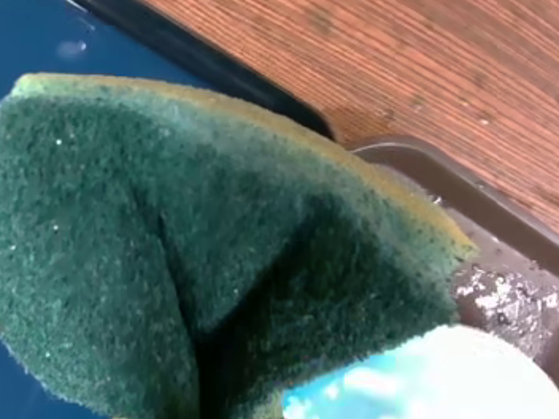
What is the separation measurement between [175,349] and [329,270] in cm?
2.4

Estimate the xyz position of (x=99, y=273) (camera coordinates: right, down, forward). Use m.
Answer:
(-0.024, 0.009, 0.067)

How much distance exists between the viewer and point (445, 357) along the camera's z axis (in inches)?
10.61

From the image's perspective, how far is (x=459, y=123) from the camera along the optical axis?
0.845 feet

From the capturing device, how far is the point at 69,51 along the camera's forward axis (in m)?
0.190

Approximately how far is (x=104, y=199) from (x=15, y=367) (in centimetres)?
19.1

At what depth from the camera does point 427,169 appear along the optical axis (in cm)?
25.5

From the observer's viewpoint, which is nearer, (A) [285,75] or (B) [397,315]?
(B) [397,315]

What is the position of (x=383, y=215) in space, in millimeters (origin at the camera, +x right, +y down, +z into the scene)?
(13, 1, 71)

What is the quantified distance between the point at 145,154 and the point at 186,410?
3.7cm

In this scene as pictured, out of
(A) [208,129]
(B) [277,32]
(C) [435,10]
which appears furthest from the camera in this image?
(C) [435,10]

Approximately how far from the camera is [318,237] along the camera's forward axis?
0.071 metres

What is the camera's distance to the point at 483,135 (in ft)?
0.864

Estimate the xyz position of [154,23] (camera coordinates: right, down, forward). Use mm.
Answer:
(-49, -72, 198)

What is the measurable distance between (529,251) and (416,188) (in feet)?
0.259

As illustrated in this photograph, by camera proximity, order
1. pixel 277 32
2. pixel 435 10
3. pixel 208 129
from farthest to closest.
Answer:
1. pixel 435 10
2. pixel 277 32
3. pixel 208 129

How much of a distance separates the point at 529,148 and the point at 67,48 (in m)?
0.220

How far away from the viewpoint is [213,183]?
2.67 inches

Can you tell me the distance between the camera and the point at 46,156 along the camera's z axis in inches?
2.45

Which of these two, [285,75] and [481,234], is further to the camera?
[481,234]

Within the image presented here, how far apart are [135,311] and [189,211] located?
0.016 m

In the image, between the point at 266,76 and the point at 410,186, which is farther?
the point at 410,186

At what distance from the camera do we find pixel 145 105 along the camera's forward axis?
0.066 metres
